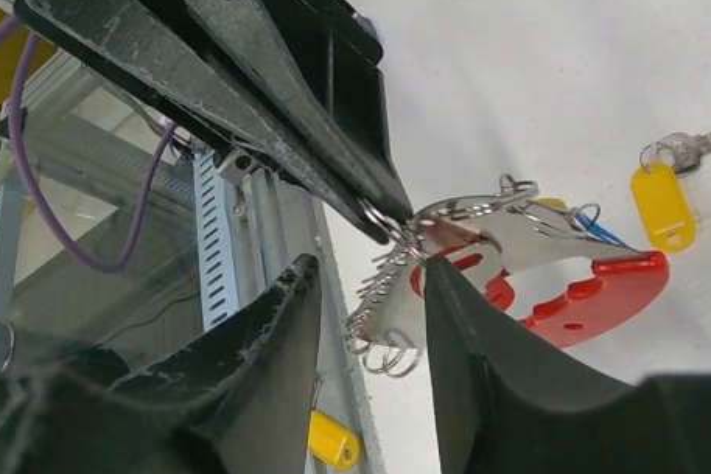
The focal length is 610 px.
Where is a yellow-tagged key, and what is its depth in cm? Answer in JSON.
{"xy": [333, 443], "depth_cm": 34.8}
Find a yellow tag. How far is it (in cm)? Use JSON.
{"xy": [665, 213], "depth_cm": 29.2}
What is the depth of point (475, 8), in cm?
42.5
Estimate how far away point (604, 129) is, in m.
0.33
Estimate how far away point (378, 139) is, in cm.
18.7
